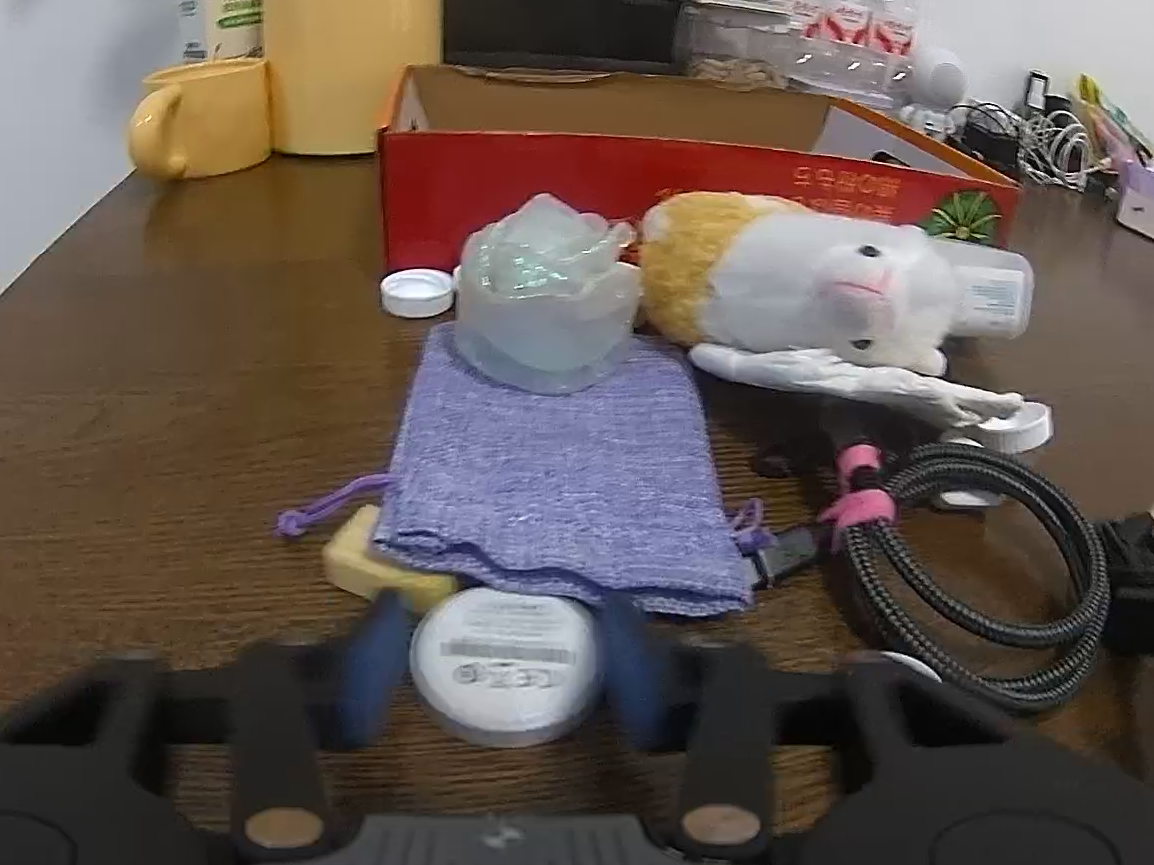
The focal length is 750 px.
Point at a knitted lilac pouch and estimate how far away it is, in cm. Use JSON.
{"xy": [568, 496], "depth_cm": 19.8}
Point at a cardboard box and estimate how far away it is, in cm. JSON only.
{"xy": [468, 143], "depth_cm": 28.7}
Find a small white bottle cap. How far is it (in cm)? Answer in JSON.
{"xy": [507, 667], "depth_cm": 15.3}
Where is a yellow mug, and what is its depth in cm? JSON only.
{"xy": [201, 121], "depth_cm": 46.5}
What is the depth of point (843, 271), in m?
0.206
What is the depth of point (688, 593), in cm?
17.0
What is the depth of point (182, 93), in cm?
44.7
